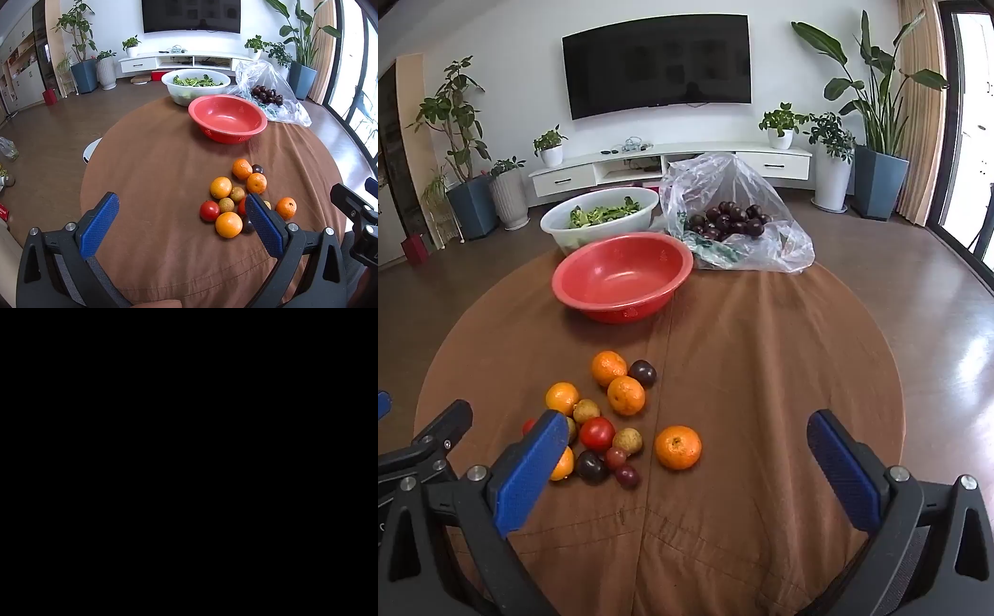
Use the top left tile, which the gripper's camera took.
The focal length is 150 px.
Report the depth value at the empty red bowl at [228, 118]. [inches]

17.0 in

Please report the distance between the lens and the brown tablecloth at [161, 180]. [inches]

11.1 in

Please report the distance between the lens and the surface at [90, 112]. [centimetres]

149.4 cm

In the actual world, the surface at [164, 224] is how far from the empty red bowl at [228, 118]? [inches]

13.4 in

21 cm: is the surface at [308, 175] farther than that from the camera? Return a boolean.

true

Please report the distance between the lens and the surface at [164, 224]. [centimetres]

22.0 cm

